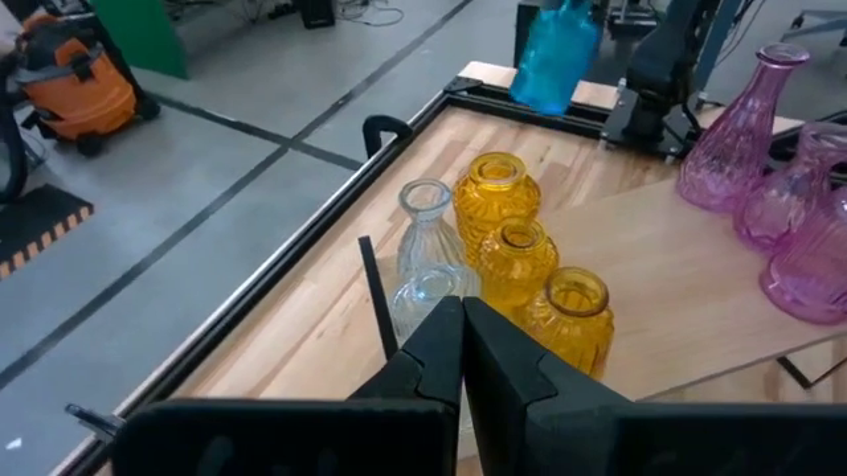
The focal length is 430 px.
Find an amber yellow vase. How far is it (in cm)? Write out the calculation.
Location: (565, 317)
Edge pixels: (541, 291), (612, 340)
Span in pixels = √((612 − 541)² + (340 − 291)²) = 86 px
Physical span ≈ 5.3 cm
Depth = focal length × physical span / span in pixels = 430 × 5.3 / 86 = 26.5 cm
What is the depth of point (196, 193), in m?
2.110
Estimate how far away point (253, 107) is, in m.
2.618
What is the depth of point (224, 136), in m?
2.429
